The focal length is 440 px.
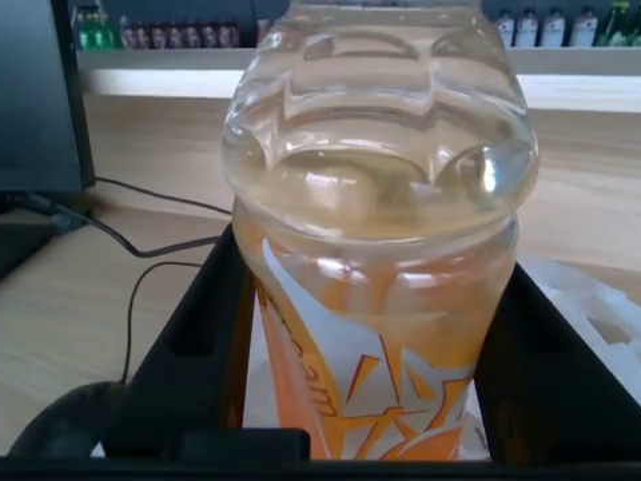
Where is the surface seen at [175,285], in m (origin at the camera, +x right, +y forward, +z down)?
(-0.129, 0.389, 0.040)

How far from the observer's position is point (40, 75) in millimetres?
293

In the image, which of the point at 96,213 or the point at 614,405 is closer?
the point at 614,405

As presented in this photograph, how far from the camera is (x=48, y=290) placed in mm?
388

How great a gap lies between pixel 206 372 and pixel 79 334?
315 millimetres

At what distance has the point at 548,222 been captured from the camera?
0.385 m

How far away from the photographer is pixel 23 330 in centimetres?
34.6

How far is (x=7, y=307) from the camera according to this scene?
1.213 feet

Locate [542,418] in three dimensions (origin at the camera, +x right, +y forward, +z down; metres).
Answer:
(0.036, 0.070, 0.029)

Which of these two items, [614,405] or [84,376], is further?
[84,376]

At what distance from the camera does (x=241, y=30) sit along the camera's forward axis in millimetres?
1649

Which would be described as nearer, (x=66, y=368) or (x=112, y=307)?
(x=66, y=368)

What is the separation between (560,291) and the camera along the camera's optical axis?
0.807 ft

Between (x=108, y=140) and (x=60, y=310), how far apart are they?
0.197m

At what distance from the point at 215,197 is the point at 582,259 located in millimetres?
360

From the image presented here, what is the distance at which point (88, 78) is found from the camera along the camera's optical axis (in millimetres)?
327

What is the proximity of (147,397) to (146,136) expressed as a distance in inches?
17.12

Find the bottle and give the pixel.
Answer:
[379,267]
